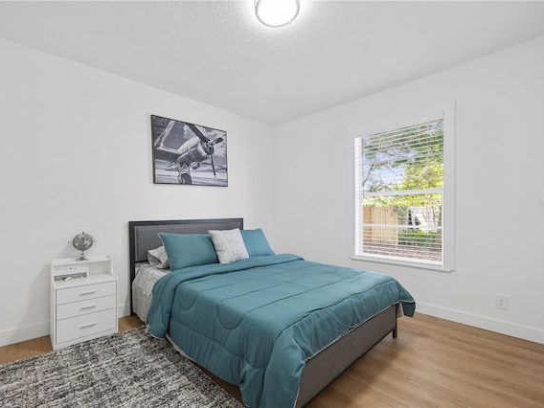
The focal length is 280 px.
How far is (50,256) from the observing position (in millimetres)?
2588

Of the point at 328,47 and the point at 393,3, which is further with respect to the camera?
the point at 328,47

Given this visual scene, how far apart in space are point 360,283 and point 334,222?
178cm

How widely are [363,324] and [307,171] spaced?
2.69 m

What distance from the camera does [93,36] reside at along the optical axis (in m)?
2.37

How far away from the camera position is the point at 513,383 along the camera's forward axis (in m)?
1.91

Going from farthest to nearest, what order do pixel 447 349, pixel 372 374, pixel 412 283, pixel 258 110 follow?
pixel 258 110 → pixel 412 283 → pixel 447 349 → pixel 372 374

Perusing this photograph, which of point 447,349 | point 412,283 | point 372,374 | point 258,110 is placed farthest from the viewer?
point 258,110

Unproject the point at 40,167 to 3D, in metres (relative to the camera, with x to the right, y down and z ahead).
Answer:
(-2.13, -0.34, 2.56)

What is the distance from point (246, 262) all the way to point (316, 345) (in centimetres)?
148

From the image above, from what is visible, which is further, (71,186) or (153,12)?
(71,186)

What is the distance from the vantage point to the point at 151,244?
3.23 meters

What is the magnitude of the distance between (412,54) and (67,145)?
342 centimetres

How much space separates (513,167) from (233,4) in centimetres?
278

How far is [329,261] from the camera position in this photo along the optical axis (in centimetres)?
408

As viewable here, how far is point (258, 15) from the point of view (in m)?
2.07

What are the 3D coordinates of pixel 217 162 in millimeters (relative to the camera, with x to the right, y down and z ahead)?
(-770, -590, 3993)

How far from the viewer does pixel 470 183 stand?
2857mm

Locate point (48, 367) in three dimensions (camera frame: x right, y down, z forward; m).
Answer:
(-1.62, 1.18, 2.01)

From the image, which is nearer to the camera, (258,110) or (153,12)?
(153,12)

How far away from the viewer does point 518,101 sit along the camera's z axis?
260 centimetres

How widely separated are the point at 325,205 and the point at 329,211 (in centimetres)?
12

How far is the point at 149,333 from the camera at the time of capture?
8.43 feet
